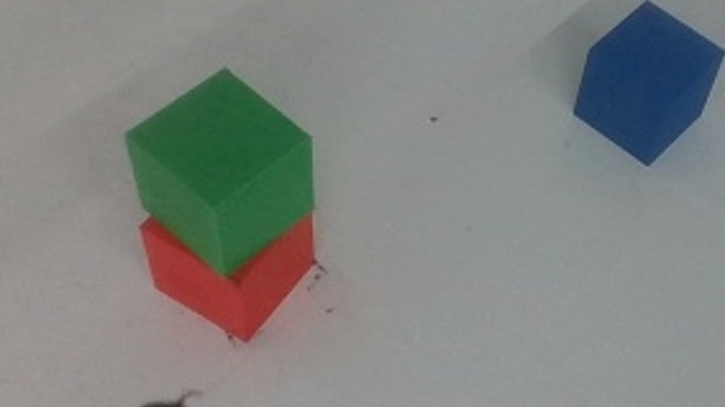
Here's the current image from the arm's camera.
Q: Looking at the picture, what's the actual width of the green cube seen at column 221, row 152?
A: 2.6 in
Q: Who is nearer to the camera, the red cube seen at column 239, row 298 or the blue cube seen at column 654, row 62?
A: the red cube
